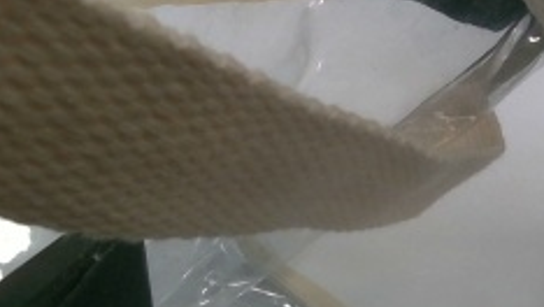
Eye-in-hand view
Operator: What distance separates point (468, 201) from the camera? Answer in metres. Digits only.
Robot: 0.285
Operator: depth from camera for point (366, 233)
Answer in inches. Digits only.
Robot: 9.7
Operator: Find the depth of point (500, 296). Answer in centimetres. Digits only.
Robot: 21.8
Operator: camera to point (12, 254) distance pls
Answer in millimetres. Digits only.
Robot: 210
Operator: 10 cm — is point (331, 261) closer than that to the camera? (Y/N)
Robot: N.
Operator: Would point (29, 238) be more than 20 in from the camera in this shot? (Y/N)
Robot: N.
